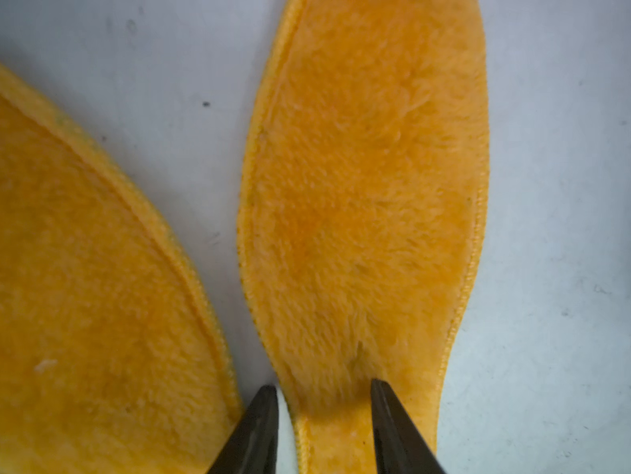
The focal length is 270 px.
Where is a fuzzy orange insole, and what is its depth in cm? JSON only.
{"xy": [361, 219], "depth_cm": 8.4}
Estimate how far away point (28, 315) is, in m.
0.069
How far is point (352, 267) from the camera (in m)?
0.087
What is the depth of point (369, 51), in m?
0.075
